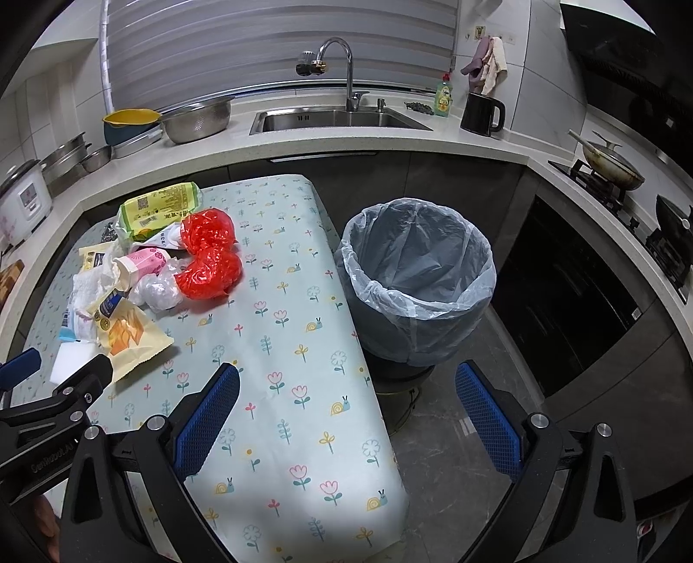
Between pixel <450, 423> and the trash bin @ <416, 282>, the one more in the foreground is the trash bin @ <416, 282>.
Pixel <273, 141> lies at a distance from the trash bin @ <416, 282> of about 484 mm.
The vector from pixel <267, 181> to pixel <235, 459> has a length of 544 mm.
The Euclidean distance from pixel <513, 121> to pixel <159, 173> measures 1232 mm.
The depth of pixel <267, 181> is 552 mm.
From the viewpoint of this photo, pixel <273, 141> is 573 mm away.
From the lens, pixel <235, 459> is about 196 mm away.
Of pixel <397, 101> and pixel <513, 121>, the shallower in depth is pixel <513, 121>.
